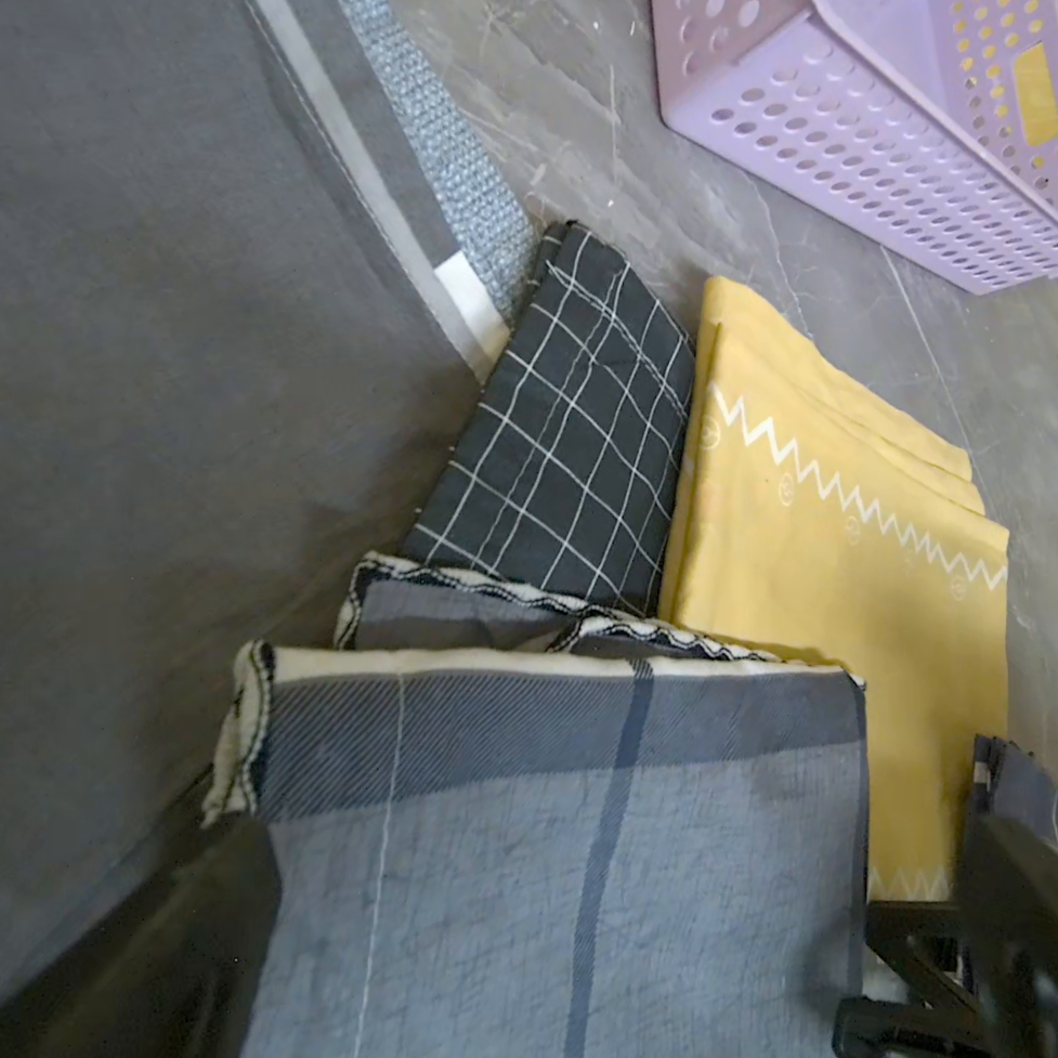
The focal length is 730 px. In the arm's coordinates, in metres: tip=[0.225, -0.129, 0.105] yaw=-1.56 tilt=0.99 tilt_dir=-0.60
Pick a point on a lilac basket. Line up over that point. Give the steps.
Lilac basket: pixel (813, 77)
Going straight down, the gripper lands at: (388, 793)
Offset right in the image ≈ 0.139 m
Offset up in the image ≈ 0.223 m
Image right, in the arm's axes = (cos(yaw), sin(yaw)) = (cos(-1.56), sin(-1.56)) = (0.011, -1.000)
Image up, in the arm's axes = (-sin(yaw), cos(yaw)) = (1.000, 0.011)
Move = offset right × image right + offset up × image up = 0.139 × (0.011, -1.000) + 0.223 × (1.000, 0.011) = (0.225, -0.137) m
New position = tip + move = (0.225, -0.129) + (0.225, -0.137) = (0.450, -0.266) m
Distance to move = √(0.225² + (-0.137)²) = 0.263 m
Already lined up (within 0.02 m)? 0.263 ≥ 0.02, so no
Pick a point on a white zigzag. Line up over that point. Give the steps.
White zigzag: pixel (958, 564)
Going straight down, the gripper lands at: (388, 793)
Offset right in the image ≈ 0.304 m
Offset up in the image ≈ 0.069 m
Image right, in the arm's axes = (cos(yaw), sin(yaw)) = (cos(-1.56), sin(-1.56)) = (0.011, -1.000)
Image up, in the arm's axes = (-sin(yaw), cos(yaw)) = (1.000, 0.011)
Move = offset right × image right + offset up × image up = 0.304 × (0.011, -1.000) + 0.069 × (1.000, 0.011) = (0.072, -0.303) m
New position = tip + move = (0.225, -0.129) + (0.072, -0.303) = (0.297, -0.432) m
Distance to move = √(0.072² + (-0.303)²) = 0.311 m
Already lined up (within 0.02 m)? 0.311 ≥ 0.02, so no
